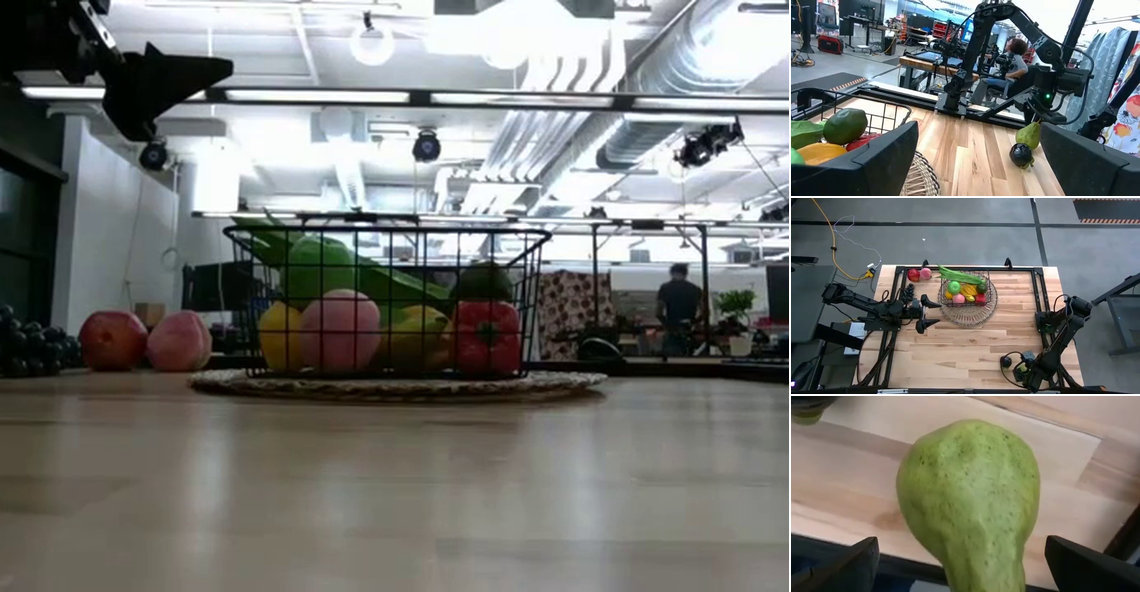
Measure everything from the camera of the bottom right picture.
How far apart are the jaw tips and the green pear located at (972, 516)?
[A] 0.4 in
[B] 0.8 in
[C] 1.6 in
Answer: [B]
